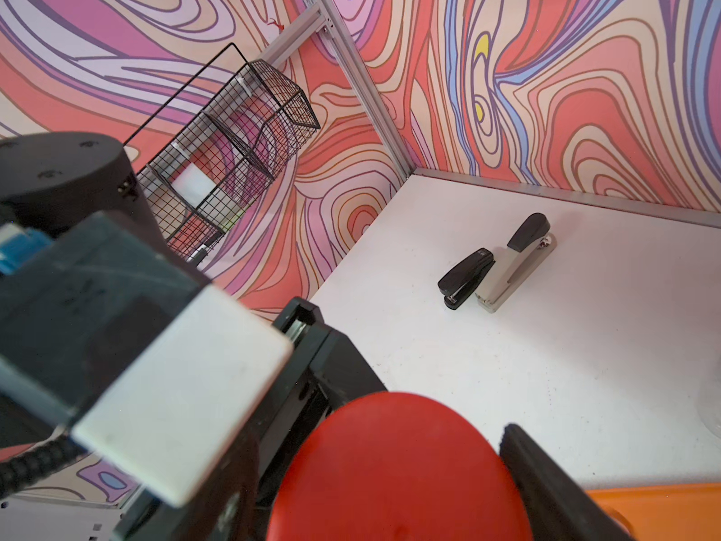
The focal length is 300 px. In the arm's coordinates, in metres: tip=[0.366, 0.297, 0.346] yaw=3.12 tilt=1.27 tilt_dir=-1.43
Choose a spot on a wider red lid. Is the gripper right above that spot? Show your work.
Wider red lid: pixel (400, 468)
Spot straight below the gripper: (384, 442)
Error right in the image ≈ 0.009 m
Error up in the image ≈ -0.010 m
Image right, in the arm's axes = (cos(yaw), sin(yaw)) = (cos(3.12), sin(3.12)) = (-1.000, 0.022)
Image up, in the arm's axes = (-sin(yaw), cos(yaw)) = (-0.022, -1.000)
Move = error right · image right + error up · image up = 0.009 · (-1.000, 0.022) + (-0.010) · (-0.022, -1.000) = (-0.009, 0.010) m
Goal = tip + move = (0.366, 0.297) + (-0.009, 0.010) = (0.357, 0.307) m
Length of the move = √((-0.009)² + 0.010²) = 0.013 m
Lined up (within 0.02 m)? 0.013 < 0.02, so yes
